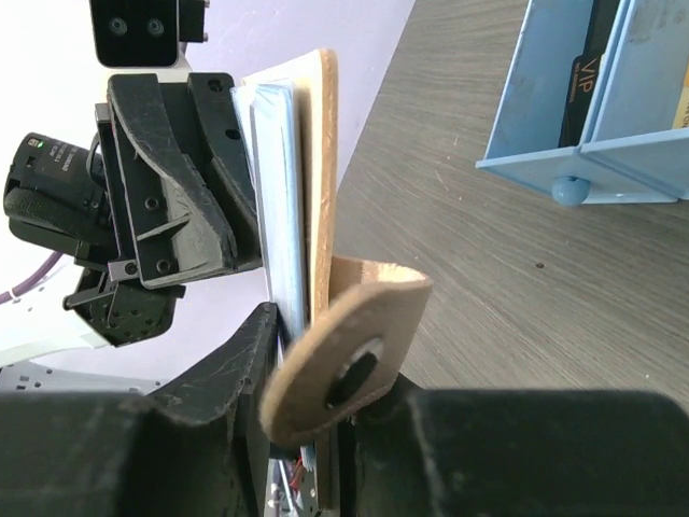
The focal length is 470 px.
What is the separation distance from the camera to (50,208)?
0.861ft

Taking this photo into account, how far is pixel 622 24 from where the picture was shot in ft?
0.750

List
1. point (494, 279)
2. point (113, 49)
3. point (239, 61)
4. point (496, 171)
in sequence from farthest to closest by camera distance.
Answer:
1. point (239, 61)
2. point (494, 279)
3. point (496, 171)
4. point (113, 49)

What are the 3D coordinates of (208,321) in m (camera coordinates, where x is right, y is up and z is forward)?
(-0.243, -0.112, 0.809)

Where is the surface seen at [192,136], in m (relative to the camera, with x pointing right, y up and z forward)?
(-0.072, 0.057, 0.214)

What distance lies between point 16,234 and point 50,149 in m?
0.058

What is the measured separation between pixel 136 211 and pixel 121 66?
8.9 centimetres

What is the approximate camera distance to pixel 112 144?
0.723 feet

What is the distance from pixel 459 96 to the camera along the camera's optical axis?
47.3 cm

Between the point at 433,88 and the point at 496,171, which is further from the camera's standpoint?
the point at 433,88

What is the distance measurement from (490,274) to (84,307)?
1.000 feet

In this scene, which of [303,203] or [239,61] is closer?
[303,203]

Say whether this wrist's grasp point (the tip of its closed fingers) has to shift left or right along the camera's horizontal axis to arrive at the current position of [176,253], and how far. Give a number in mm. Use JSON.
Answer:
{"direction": "left", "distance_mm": 60}

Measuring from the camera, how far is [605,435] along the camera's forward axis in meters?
0.034

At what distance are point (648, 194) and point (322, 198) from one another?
23.3cm

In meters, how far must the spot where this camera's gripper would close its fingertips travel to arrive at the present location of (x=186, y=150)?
0.106

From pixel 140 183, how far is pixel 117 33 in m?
0.083

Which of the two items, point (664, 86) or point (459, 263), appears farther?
point (459, 263)

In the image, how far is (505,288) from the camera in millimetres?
350

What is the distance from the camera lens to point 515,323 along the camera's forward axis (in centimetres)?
33.4

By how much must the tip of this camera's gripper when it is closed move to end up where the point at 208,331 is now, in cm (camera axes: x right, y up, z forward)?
(-22.9, -11.3, 66.6)

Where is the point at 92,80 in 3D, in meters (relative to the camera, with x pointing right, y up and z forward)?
(-0.346, 0.244, 0.608)

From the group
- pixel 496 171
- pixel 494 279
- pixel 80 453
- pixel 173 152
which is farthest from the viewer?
pixel 494 279

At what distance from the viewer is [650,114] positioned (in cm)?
23.7

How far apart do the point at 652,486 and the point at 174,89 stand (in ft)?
0.781

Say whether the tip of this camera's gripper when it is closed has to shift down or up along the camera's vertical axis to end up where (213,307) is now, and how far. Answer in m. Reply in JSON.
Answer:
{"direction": "down", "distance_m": 0.069}

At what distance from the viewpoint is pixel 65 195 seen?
0.869 ft
